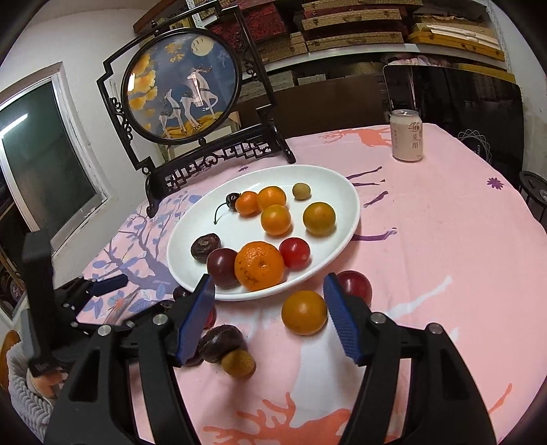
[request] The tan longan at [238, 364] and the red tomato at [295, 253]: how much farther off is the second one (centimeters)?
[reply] about 6.0 cm
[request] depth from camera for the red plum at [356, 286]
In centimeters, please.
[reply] about 14.3 cm
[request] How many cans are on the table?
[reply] There is one can on the table.
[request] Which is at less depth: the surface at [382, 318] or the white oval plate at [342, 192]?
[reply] the surface at [382, 318]
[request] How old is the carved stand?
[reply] Can't tell from the photo.
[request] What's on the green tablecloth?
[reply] The tablecloth is pink, not green.
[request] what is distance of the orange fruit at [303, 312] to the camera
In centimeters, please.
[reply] about 14.3 cm
